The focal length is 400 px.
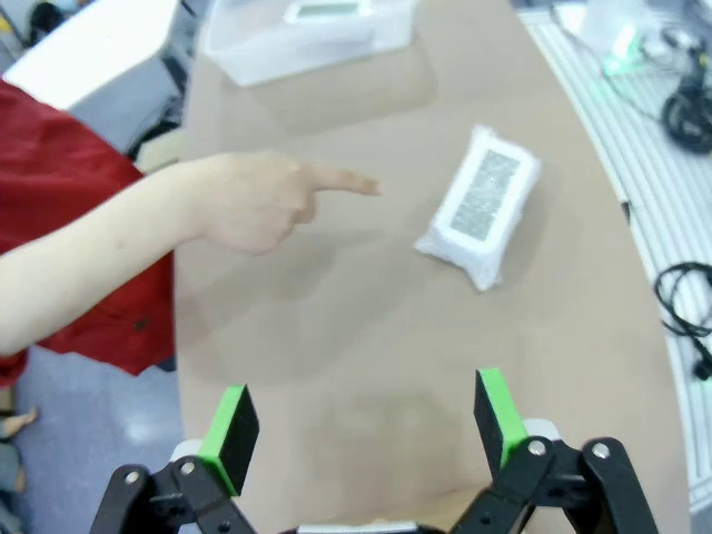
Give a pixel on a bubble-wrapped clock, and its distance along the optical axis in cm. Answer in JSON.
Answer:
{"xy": [482, 203], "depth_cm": 41.1}

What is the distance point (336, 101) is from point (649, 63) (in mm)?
689

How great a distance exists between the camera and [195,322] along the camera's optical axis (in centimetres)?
48.8

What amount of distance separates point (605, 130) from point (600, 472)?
2.400 ft

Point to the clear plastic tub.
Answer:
(279, 55)

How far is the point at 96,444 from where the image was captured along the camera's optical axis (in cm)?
146.2

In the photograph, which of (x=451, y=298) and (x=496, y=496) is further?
(x=451, y=298)

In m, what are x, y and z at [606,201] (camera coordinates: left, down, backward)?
(-0.312, -0.092, -0.441)

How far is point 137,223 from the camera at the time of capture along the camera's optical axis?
0.903ft

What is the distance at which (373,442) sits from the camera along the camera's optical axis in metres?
0.41

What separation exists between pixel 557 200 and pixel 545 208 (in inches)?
0.84

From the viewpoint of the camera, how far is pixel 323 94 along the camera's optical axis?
22.32 inches

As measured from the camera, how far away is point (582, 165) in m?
0.46

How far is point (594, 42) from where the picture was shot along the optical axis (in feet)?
2.15

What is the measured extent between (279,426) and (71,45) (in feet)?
4.23

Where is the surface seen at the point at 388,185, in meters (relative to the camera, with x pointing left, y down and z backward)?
(-0.036, -0.112, -0.499)

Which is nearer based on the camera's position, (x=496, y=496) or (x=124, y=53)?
(x=496, y=496)

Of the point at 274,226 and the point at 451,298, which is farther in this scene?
the point at 451,298

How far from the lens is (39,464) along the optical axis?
1471mm

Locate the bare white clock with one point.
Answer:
(324,10)
